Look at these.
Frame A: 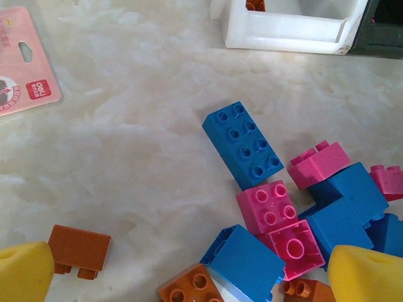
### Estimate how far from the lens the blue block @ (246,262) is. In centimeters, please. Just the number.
17

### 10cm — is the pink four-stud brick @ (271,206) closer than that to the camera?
No

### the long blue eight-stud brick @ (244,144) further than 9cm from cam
Yes

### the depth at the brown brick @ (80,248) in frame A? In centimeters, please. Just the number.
15

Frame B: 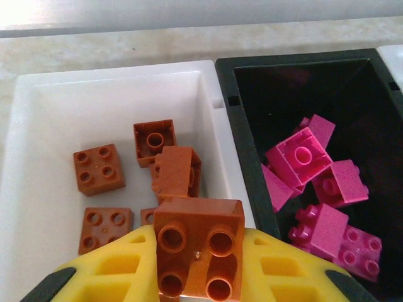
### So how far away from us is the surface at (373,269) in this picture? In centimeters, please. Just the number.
17

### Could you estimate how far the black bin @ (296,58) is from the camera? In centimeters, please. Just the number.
17

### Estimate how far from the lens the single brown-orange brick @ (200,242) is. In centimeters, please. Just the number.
8

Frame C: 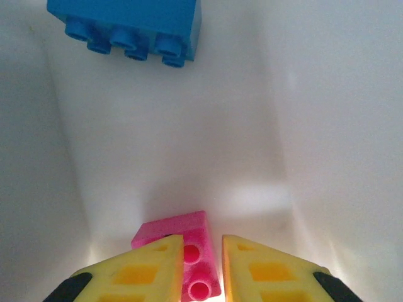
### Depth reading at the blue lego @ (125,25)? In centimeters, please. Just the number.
8

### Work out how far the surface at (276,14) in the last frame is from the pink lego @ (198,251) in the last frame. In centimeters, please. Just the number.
10

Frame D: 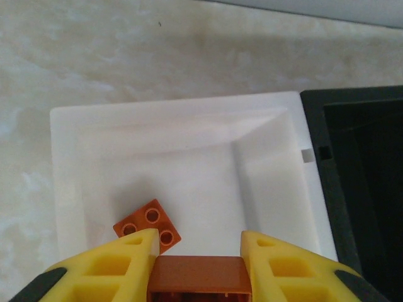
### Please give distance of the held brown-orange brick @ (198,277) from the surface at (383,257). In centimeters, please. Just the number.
22

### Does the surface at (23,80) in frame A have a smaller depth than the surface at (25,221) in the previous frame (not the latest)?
No

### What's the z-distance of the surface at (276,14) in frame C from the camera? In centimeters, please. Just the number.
11

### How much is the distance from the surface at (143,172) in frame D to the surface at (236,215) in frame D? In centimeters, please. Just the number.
8

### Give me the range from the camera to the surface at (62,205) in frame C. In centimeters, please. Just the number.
10

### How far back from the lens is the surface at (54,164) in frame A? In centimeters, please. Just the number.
19

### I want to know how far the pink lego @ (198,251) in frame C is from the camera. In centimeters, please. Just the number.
9

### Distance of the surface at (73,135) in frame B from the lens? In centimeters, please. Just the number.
18

